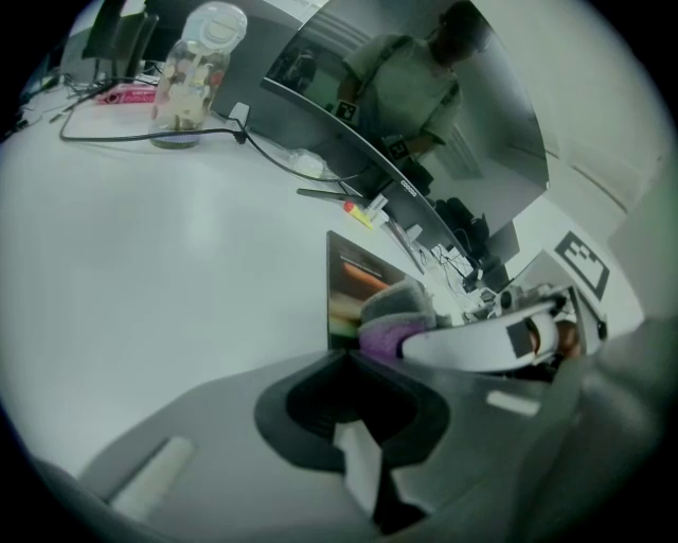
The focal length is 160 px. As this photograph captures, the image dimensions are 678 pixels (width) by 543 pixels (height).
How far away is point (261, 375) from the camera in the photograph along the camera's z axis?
89 millimetres

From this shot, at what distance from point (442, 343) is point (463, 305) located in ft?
1.75

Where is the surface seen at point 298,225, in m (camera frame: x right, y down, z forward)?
(-0.052, -0.054, 0.178)

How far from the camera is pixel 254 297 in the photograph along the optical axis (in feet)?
0.33

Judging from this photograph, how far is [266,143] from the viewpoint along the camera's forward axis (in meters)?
0.27

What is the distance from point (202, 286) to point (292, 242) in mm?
92

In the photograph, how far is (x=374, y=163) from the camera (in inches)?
10.46

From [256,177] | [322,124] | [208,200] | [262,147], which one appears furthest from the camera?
[262,147]

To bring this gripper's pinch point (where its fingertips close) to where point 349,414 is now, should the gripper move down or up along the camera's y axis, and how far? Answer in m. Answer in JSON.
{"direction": "down", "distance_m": 0.051}

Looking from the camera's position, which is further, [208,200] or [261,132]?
[261,132]

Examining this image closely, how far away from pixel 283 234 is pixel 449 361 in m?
0.17

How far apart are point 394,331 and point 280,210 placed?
0.17 metres

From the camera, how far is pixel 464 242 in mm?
752

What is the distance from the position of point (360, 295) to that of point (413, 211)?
36.9cm

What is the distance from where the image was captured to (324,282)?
5.89 inches

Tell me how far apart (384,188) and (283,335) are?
0.38 metres

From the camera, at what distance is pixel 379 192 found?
365 millimetres

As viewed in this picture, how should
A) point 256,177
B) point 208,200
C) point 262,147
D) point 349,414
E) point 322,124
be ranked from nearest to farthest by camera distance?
point 349,414 < point 208,200 < point 256,177 < point 322,124 < point 262,147

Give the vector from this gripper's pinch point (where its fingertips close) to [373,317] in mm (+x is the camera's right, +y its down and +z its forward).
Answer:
(16, -18, 9)

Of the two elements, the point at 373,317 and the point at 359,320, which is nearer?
the point at 373,317

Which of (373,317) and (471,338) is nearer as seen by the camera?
(471,338)

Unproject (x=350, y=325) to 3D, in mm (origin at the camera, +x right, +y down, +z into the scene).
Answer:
(6, 46, 135)

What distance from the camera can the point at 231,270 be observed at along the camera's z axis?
100mm

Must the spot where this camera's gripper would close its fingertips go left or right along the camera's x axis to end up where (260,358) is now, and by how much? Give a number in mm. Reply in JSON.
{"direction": "left", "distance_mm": 56}

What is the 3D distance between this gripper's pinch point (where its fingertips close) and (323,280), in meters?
0.07

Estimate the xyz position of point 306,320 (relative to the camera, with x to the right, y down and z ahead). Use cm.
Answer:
(-2.7, 3.7, 11.5)

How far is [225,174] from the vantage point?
149mm
